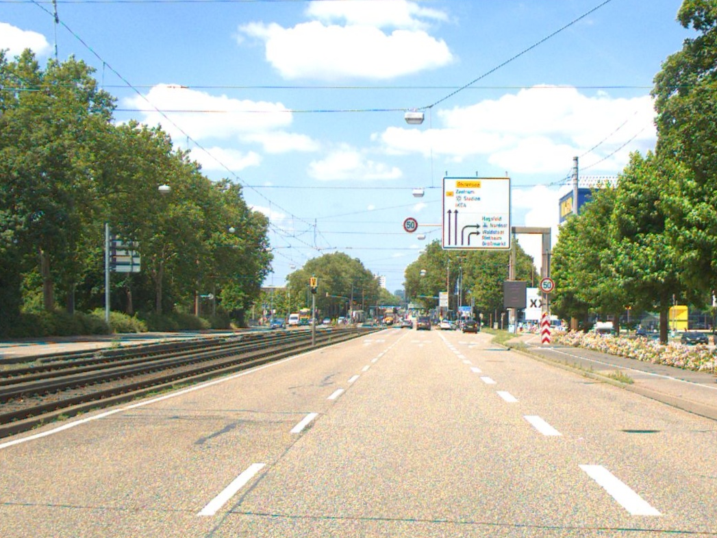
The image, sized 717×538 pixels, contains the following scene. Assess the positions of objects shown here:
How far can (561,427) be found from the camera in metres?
14.3

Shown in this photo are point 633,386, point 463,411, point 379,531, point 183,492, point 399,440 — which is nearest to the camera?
point 379,531

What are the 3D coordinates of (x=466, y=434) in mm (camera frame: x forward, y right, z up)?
(13405, 1311, -1929)

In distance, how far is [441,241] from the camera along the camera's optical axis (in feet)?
182

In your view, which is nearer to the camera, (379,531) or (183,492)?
(379,531)

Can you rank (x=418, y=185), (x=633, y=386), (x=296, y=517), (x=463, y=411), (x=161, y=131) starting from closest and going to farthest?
(x=296, y=517) < (x=463, y=411) < (x=633, y=386) < (x=418, y=185) < (x=161, y=131)

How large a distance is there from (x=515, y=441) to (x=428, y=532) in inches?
224

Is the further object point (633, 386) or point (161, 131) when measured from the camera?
point (161, 131)

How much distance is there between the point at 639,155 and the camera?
141ft

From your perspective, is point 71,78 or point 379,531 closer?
point 379,531

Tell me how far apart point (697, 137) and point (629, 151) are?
72.7ft

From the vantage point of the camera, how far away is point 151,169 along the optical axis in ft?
244

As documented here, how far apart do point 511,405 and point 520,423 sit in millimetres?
3013

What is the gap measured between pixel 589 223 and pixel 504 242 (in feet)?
14.9

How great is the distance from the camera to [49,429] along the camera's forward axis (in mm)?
13789

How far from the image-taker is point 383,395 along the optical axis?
1975cm

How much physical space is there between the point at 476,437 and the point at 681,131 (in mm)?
12727

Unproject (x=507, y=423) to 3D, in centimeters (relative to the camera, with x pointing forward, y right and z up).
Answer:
(1501, 205, -201)

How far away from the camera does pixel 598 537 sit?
23.5 feet

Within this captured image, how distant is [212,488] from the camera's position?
9.14m

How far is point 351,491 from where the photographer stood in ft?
29.6

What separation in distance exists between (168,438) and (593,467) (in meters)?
4.93

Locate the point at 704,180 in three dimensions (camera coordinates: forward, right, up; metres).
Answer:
(26.57, 8.43, 2.06)
